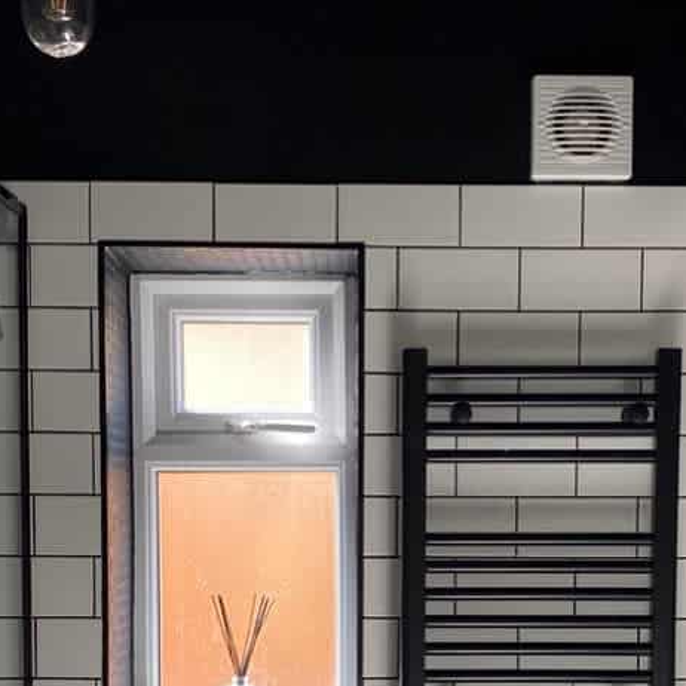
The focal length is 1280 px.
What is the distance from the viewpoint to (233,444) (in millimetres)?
2603

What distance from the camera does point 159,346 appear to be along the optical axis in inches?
103

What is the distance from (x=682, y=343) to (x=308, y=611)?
93 cm

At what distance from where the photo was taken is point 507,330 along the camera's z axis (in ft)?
7.67

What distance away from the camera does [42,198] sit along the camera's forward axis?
236cm

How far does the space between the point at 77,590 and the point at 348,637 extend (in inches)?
21.9

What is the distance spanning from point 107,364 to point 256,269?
351 mm

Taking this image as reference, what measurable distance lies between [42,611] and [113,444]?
0.32m

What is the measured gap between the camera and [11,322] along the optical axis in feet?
7.50

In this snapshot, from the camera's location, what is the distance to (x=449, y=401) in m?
2.26

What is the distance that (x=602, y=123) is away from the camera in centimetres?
228

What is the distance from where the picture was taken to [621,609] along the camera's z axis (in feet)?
7.63

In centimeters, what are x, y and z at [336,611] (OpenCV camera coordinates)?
(-1, 54, 261)

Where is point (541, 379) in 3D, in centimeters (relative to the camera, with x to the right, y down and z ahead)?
(36, 7, 232)

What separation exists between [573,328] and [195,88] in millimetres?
822

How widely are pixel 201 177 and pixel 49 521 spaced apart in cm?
69

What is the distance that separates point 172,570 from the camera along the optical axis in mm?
2621

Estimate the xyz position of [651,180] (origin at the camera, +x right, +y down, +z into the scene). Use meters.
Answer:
(0.57, -0.30, 2.33)
